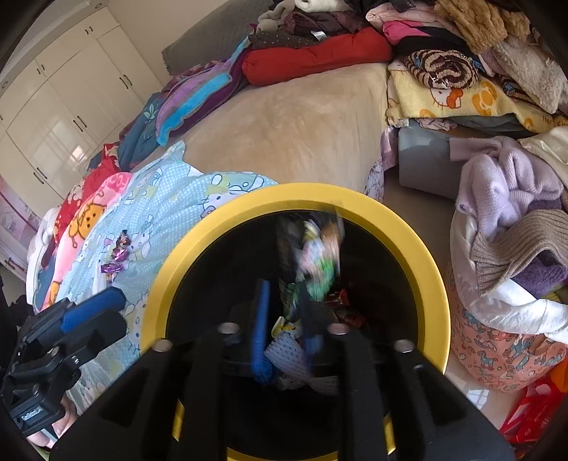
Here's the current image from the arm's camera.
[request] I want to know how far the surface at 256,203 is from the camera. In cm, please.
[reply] It's about 22.0 centimeters away.
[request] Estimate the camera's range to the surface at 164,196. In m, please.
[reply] 0.371 meters, roughly.
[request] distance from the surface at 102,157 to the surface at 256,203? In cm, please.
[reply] My estimate is 116.6 centimeters.
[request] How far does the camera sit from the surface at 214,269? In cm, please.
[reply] It's about 23.9 centimeters away.
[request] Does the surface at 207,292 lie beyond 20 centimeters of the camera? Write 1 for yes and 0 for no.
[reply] 1
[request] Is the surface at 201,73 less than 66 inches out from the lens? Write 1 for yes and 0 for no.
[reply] 1
